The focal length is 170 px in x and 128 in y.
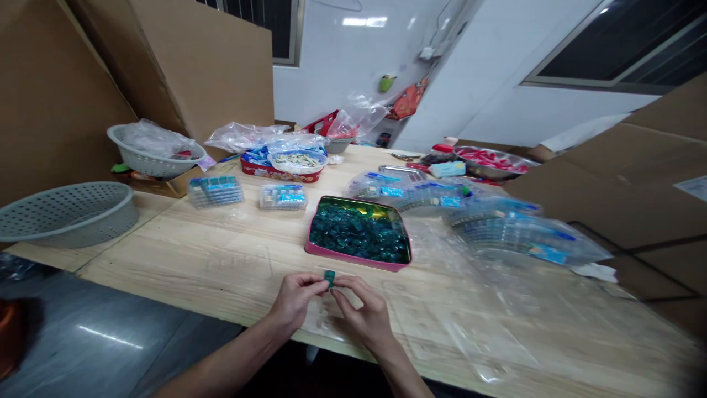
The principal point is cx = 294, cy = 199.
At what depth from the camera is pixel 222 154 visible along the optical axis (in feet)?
2.762

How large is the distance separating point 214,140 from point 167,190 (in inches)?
12.80

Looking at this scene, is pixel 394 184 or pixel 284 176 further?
pixel 284 176

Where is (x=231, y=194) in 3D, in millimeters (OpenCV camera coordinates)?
(-202, -20, 554)

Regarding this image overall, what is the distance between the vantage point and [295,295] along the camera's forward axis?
266 mm

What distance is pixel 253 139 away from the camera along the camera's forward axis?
906mm

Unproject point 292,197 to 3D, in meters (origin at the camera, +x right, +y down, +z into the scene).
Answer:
(-0.007, -0.008, 0.549)

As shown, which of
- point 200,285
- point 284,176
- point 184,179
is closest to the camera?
point 200,285

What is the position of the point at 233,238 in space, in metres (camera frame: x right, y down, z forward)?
(-0.163, 0.141, 0.464)

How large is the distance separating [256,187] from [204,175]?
0.728 feet

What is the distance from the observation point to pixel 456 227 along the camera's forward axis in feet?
1.769

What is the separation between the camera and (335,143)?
0.901m

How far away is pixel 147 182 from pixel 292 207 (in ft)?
1.612

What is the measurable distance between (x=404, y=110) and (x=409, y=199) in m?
1.442

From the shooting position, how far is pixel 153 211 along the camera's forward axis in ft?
1.716

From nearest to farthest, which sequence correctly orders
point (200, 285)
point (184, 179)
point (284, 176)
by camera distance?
1. point (200, 285)
2. point (184, 179)
3. point (284, 176)

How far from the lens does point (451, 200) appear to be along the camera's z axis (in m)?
0.523

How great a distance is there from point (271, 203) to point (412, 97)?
1.732m

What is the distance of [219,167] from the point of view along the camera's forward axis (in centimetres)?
78.4

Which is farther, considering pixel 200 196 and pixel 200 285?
pixel 200 196

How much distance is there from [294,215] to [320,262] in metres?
0.200

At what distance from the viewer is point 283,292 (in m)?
0.282

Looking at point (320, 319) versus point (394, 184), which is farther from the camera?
point (394, 184)
